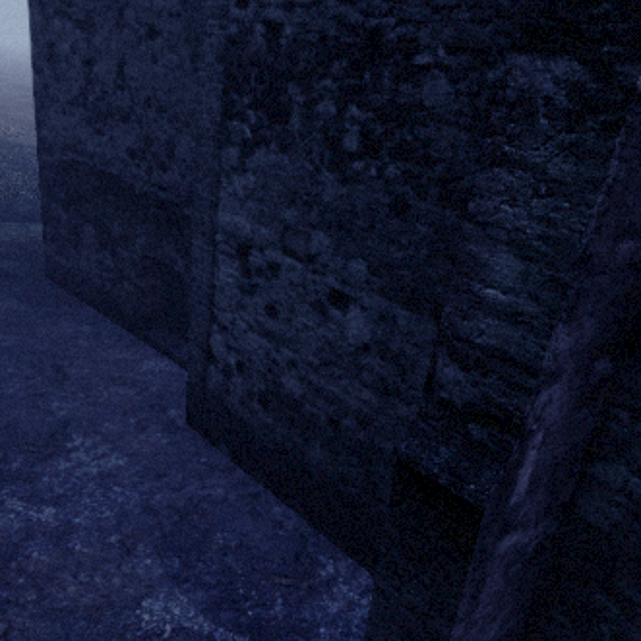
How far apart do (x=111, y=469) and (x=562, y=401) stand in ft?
16.6

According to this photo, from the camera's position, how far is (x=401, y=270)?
4788mm

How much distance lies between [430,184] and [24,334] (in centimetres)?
749

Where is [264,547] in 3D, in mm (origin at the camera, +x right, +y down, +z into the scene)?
(-524, 2176, 5780)

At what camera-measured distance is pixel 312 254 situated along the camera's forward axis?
5525mm

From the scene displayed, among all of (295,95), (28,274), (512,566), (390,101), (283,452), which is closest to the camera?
(512,566)

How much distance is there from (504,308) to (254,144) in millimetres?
3607

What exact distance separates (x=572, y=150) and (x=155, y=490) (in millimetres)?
5289

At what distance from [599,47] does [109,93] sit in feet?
26.2

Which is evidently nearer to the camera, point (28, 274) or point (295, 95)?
point (295, 95)

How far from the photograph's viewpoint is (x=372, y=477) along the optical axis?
5364 mm

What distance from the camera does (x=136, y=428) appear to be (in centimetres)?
750

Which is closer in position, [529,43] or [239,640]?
[529,43]

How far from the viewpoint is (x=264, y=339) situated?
6.25 m

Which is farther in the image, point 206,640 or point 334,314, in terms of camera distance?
point 334,314

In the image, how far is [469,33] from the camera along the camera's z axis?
410 centimetres

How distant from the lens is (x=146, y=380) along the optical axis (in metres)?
8.69

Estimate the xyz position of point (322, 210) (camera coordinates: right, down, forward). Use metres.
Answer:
(0.03, -0.91, 5.35)

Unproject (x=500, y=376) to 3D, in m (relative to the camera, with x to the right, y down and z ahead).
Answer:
(0.91, 0.29, 3.05)

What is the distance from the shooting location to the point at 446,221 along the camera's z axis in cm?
442

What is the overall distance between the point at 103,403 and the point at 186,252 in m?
2.25

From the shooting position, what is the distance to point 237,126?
6050 millimetres

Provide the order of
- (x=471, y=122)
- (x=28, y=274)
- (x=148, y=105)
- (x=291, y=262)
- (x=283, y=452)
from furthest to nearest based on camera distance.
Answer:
(x=28, y=274) → (x=148, y=105) → (x=283, y=452) → (x=291, y=262) → (x=471, y=122)
